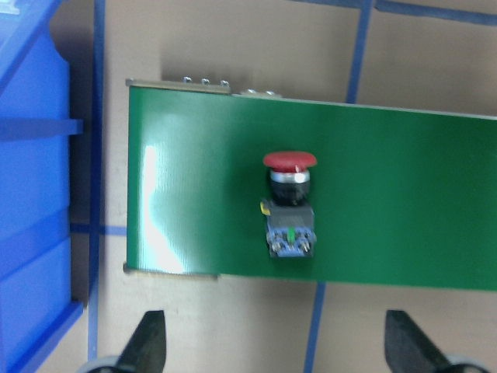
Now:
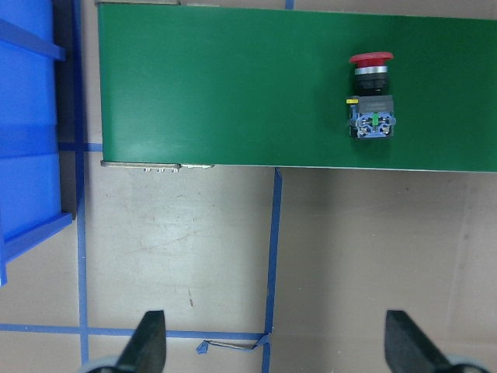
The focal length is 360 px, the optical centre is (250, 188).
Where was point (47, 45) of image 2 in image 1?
[63, 123]
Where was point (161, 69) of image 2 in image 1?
[204, 168]
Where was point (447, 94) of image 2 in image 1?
out of view
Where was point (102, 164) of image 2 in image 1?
[126, 270]
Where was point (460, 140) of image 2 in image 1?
out of view
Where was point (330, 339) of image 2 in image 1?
out of view
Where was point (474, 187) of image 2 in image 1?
out of view
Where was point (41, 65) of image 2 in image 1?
[55, 145]
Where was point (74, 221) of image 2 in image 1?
[86, 309]
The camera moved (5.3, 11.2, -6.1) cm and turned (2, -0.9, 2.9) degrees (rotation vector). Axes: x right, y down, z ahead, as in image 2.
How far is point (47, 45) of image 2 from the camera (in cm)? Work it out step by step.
Same point in image 1: (63, 123)
Lens distortion: small
With the camera's turn undone = (63, 123) rotated by (-2, 0.9, -2.9) degrees = (68, 146)
Shift in y = 146 - 45 = 101 px
Pixels from centre = 146 - 188 = -42 px
Depth = (focal length * move down - pixels from centre * move ahead) / shift = (360 * 11.2 - (-42) * (-6.1)) / 101 = (4032 - 256.2) / 101 = 3775.8 / 101 = 37.4 cm
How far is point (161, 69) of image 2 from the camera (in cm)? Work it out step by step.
Same point in image 1: (204, 168)
Lens distortion: small
With the camera's turn undone = (204, 168) rotated by (-2, 0.9, -2.9) degrees = (209, 183)
Shift in y = 183 - 69 = 114 px
Pixels from centre = 183 - 188 = -5 px
Depth = (focal length * move down - pixels from centre * move ahead) / shift = (360 * 11.2 - (-5) * (-6.1)) / 114 = (4032 - 30.5) / 114 = 4001.5 / 114 = 35.1 cm
